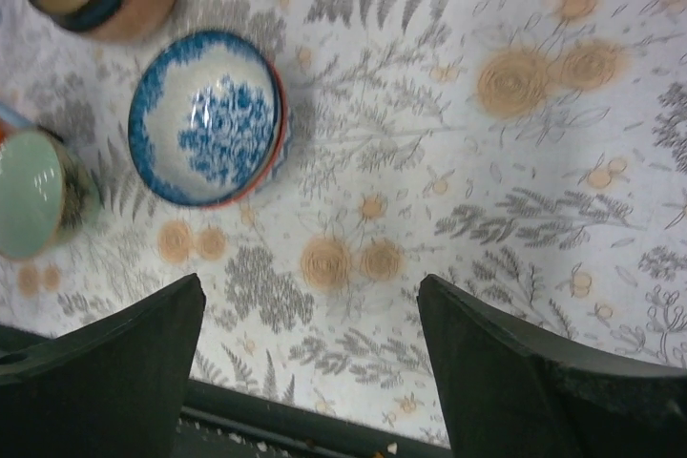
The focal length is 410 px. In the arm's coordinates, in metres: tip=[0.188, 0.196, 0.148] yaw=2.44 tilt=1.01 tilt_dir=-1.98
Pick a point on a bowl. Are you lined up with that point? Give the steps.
Bowl: pixel (39, 191)
Spot straight below the gripper: (404, 274)
Offset right in the picture ≈ -0.347 m
Offset up in the picture ≈ 0.080 m
Picture right, in the arm's axes = (cos(yaw), sin(yaw)) = (cos(2.44), sin(2.44)) = (-0.764, 0.645)
Picture up, in the arm's axes = (-sin(yaw), cos(yaw)) = (-0.645, -0.764)
Move = offset right × picture right + offset up × picture up = -0.347 × (-0.764, 0.645) + 0.080 × (-0.645, -0.764) = (0.214, -0.285) m
New position = tip + move = (0.188, 0.196) + (0.214, -0.285) = (0.402, -0.089) m
Length of the move = √(0.214² + (-0.285)²) = 0.356 m
Lined up (within 0.02 m)? 0.356 ≥ 0.02, so no
